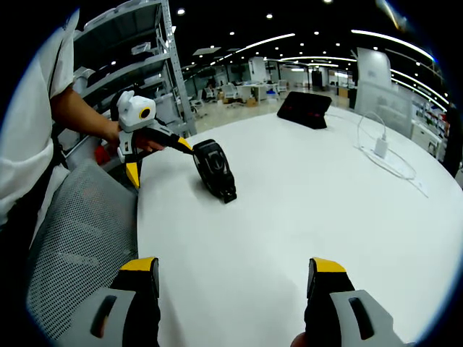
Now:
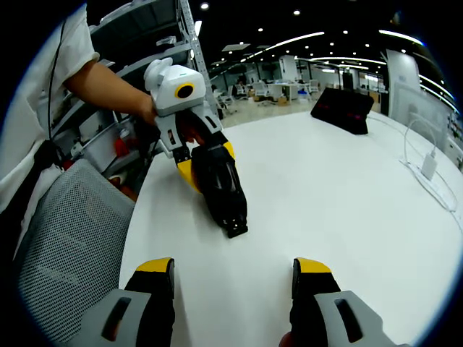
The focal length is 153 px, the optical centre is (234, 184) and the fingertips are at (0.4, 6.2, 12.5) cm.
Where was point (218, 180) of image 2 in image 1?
[217, 163]
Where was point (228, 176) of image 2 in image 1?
[222, 160]
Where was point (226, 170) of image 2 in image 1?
[220, 156]
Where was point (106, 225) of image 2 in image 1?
[116, 214]
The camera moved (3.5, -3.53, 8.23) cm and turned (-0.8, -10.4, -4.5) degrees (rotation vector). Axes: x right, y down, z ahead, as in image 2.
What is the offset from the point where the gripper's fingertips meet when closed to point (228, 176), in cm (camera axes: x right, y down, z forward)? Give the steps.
Same point in image 1: (222, 160)
Lens distortion: small
Without the rotation = (222, 160) rotated by (0.8, 10.4, 4.5) degrees = (252, 158)
Disparity in x = 252 - 228 = 24 px
Pixels from centre = 252 - 234 = 18 px
Depth = (focal length × move right - pixels from centre × move ahead) / disparity = (153 × 3.5 - 18 × 8.23) / 24 = (535.5 - 148.14) / 24 = 387.36 / 24 = 16.1 cm
Right of the camera = (x - centre x) × depth / focal length = (228 - 234) × 16.1 / 153 = -0.6 cm
Down from the camera = (y - centre y) × depth / focal length = (176 - 184) × 16.1 / 153 = -0.8 cm
From the fingertips = (right, down, depth) - fingertips = (-0.6, -0.8, 16.1) - (0.4, 6.2, 12.5) = (-1.0, -7.0, 3.6) cm
Would the fingertips close on that exact spot? no
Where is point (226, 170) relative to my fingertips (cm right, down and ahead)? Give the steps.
Same point in image 1: (220, 156)
Lens distortion: small
Without the rotation = (220, 156) rotated by (0.8, 10.4, 4.5) degrees = (250, 154)
Disparity in x = 250 - 226 = 24 px
Pixels from centre = 250 - 234 = 16 px
Depth = (focal length × move right - pixels from centre × move ahead) / disparity = (153 × 3.5 - 16 × 8.23) / 24 = (535.5 - 131.68) / 24 = 403.82 / 24 = 16.8 cm
Right of the camera = (x - centre x) × depth / focal length = (226 - 234) × 16.8 / 153 = -0.9 cm
Down from the camera = (y - centre y) × depth / focal length = (170 - 184) × 16.8 / 153 = -1.5 cm
From the fingertips = (right, down, depth) - fingertips = (-0.9, -1.5, 16.8) - (0.4, 6.2, 12.5) = (-1.3, -7.7, 4.3) cm
Would the fingertips close on that exact spot? no
